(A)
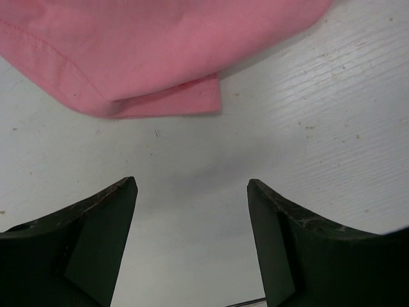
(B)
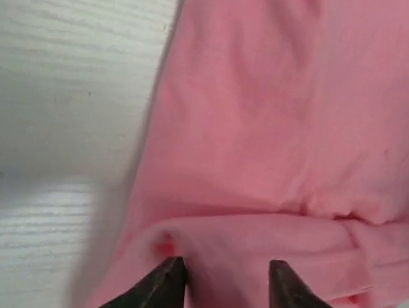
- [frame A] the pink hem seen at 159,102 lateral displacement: left by 23 millimeters
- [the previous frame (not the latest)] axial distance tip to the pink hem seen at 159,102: 58 millimeters
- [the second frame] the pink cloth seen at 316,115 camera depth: 228 millimeters
